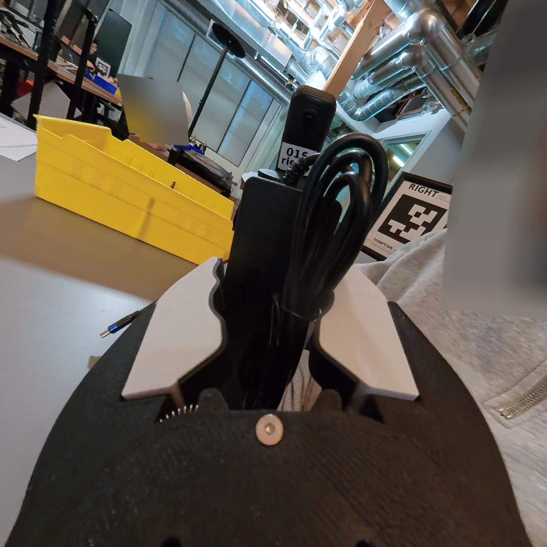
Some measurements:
delta depth pixel (469, 62) vs pixel (22, 199) in cm? No need to be exact. 163
Which one is more distant from the lens: pixel (164, 171) or pixel (454, 19)? pixel (454, 19)
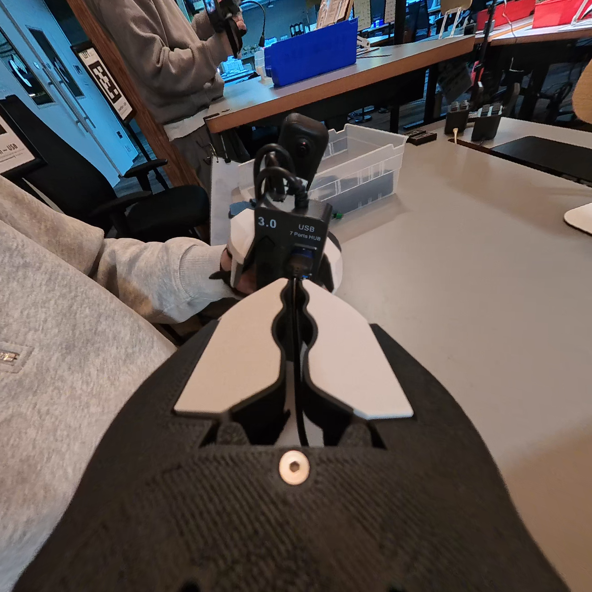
delta depth pixel (306, 52) vs pixel (25, 292) in cm? No need to be exact. 54
Which one is more distant from the lens: pixel (532, 341) or pixel (0, 151)? pixel (0, 151)
